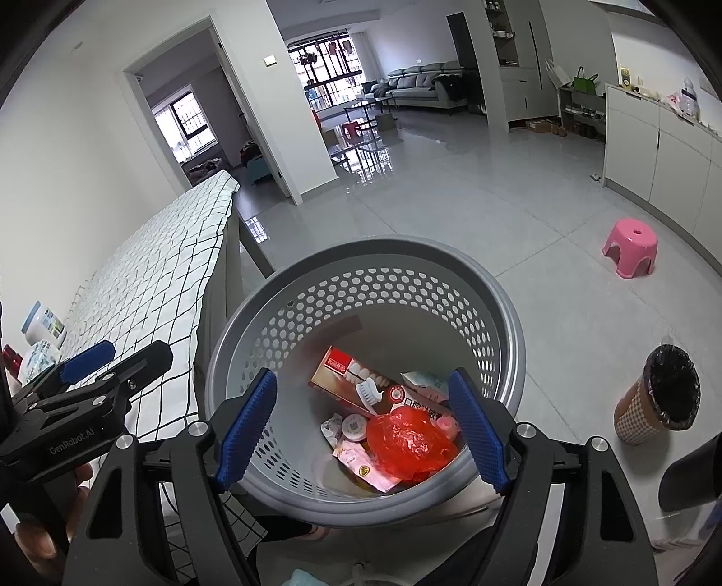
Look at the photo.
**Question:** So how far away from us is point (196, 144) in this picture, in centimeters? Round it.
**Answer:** Somewhere near 443 cm.

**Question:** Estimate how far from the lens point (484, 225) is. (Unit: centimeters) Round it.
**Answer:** It's about 139 cm away.

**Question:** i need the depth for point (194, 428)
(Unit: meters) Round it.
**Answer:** Point (194, 428) sits about 0.07 m away.

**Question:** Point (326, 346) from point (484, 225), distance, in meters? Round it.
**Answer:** 1.36 m or so.

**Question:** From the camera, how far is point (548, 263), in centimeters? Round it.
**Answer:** 108 cm from the camera.

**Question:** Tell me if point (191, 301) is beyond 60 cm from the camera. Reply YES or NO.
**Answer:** NO

